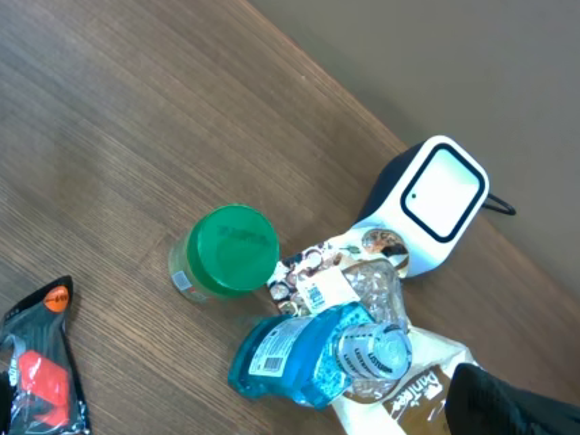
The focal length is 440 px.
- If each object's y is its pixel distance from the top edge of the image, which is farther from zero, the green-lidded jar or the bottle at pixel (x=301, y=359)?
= the bottle
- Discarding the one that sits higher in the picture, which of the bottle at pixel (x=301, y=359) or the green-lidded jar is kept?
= the bottle
